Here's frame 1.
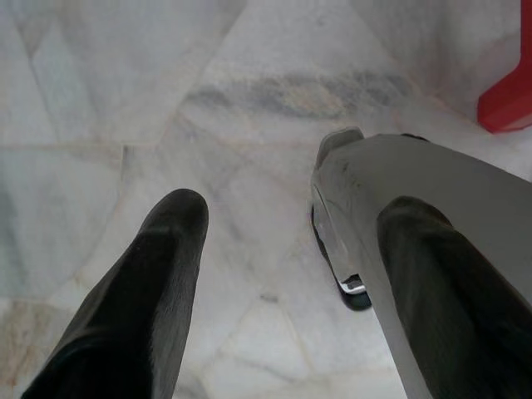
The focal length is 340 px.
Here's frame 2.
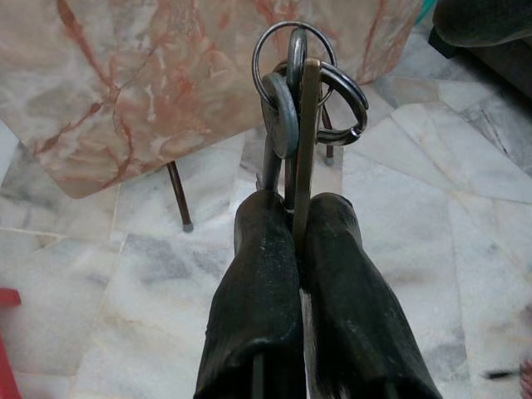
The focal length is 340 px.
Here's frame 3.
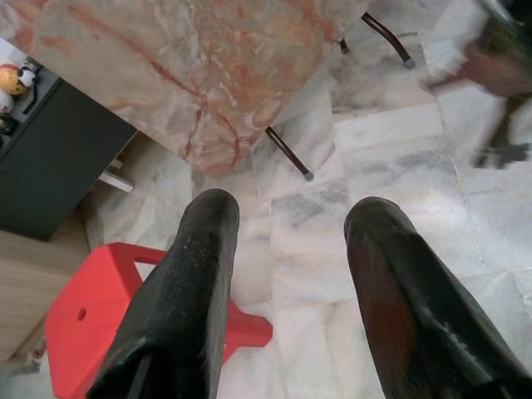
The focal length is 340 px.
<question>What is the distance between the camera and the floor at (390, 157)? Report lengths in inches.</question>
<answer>37 in</answer>
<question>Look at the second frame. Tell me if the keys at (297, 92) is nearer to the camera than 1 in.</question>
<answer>no</answer>
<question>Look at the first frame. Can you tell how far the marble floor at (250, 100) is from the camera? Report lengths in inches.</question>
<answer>23 in</answer>
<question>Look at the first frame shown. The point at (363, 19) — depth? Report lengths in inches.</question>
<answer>22 in</answer>
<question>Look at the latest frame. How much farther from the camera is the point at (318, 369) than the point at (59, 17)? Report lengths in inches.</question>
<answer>9 in</answer>
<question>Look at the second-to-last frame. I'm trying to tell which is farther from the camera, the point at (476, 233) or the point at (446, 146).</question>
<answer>the point at (446, 146)</answer>
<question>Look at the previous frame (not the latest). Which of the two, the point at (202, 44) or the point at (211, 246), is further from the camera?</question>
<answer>the point at (211, 246)</answer>
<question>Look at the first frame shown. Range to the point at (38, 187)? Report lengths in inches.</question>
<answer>26 in</answer>
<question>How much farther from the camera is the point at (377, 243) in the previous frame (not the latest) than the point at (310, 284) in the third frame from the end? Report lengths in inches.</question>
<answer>12 in</answer>
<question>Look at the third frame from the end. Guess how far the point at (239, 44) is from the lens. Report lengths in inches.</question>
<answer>23 in</answer>
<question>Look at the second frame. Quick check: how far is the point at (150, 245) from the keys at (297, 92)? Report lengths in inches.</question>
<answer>33 in</answer>
